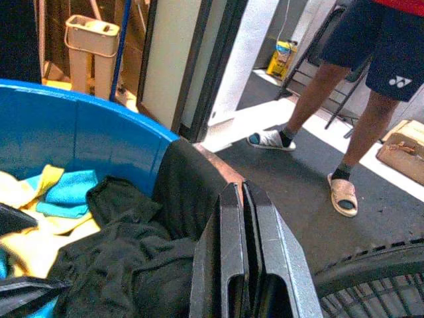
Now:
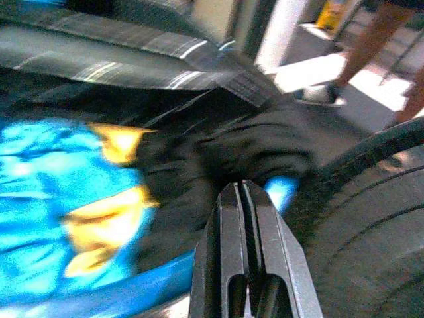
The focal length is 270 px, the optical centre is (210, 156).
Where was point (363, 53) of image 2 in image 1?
[311, 102]
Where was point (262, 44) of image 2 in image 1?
[217, 93]
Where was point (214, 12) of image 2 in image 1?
[170, 61]
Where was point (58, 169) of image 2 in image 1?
out of view
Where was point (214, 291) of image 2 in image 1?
on the gripper
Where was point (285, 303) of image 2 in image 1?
on the gripper
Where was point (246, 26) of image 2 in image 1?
[202, 76]
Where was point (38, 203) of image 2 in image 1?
out of view
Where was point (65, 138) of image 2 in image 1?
out of view
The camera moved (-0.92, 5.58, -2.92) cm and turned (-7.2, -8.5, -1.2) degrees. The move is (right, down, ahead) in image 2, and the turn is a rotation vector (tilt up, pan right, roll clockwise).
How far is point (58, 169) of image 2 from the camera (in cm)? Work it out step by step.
Match in image 1: out of view, so can't triangulate
Depth ≈ 24.7 cm
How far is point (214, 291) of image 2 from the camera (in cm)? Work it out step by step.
Match in image 1: it moves with the camera, so can't triangulate
Depth ≈ 6.5 cm
